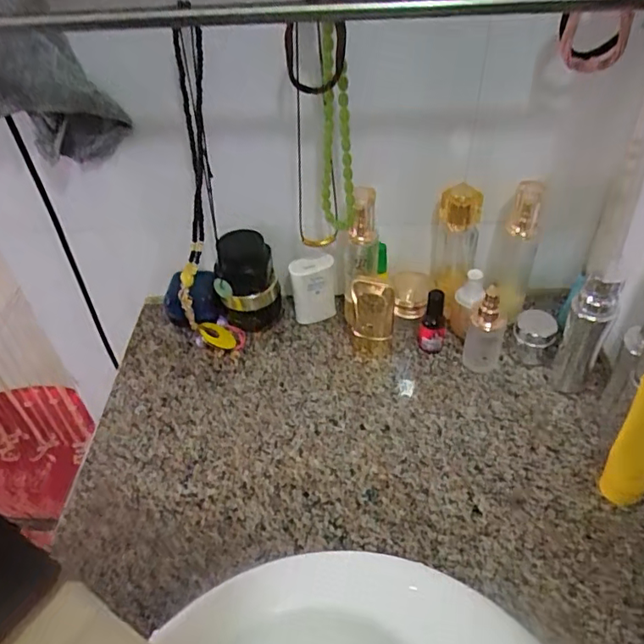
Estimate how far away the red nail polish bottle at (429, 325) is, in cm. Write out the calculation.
Edges: (435, 288), (429, 353)
Physical size ≈ 7.8 cm
Size in pixels = √((435 - 429)² + (353 - 288)²) = 65 px
Focal length ≈ 560 px
Distance = focal length · physical size / size in pixels = 560 · 7.8 / 65 = 67.2 cm
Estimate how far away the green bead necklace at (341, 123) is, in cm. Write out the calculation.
Edges: (335, 31), (335, 230)
Physical size ≈ 20.1 cm
Size in pixels = 230 - 31 = 199 px
Distance = focal length · physical size / size in pixels = 560 · 20.1 / 199 = 56.6 cm
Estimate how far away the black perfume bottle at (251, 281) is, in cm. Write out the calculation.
Edges: (232, 230), (258, 331)
Physical size ≈ 13.3 cm
Size in pixels = √((258 - 232)² + (331 - 230)²) = 104 px
Distance = focal length · physical size / size in pixels = 560 · 13.3 / 104 = 71.6 cm
